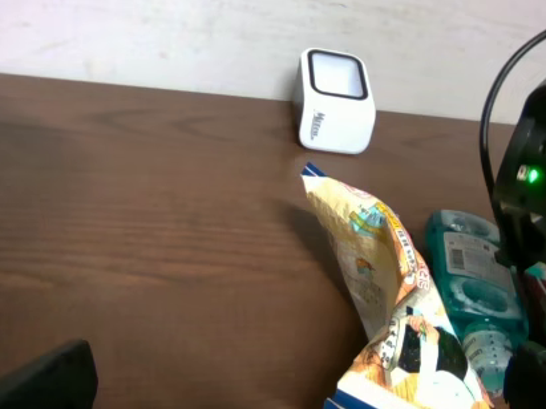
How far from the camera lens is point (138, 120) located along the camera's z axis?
0.50 metres

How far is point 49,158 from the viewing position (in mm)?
412

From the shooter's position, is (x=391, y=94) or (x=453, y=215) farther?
(x=391, y=94)

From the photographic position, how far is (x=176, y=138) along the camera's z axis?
0.48 metres

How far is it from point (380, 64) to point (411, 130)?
0.11 meters

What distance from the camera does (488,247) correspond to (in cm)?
35.5

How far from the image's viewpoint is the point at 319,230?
395 millimetres

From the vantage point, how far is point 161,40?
54.9 cm

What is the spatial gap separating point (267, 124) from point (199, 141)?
0.11 metres

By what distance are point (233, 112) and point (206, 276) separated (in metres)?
0.29

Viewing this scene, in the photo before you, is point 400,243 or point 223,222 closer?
point 400,243

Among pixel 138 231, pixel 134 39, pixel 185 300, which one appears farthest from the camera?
pixel 134 39

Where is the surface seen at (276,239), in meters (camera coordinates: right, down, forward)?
(0.004, 0.031, 0.375)

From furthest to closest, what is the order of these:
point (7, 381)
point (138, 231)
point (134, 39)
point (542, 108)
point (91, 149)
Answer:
point (134, 39) > point (91, 149) > point (138, 231) > point (542, 108) > point (7, 381)

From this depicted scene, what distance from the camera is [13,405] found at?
73mm

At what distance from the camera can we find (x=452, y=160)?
0.57m

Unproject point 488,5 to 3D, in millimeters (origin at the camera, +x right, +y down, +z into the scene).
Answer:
(308, -284, 601)

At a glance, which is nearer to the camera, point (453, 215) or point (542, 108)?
point (542, 108)

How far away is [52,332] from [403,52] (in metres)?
0.56

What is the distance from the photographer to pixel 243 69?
1.934 feet

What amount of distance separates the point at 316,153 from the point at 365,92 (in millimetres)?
94

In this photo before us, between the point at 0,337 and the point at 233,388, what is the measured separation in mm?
140

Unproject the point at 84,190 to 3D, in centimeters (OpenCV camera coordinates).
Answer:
(-16.4, -1.2, 38.4)
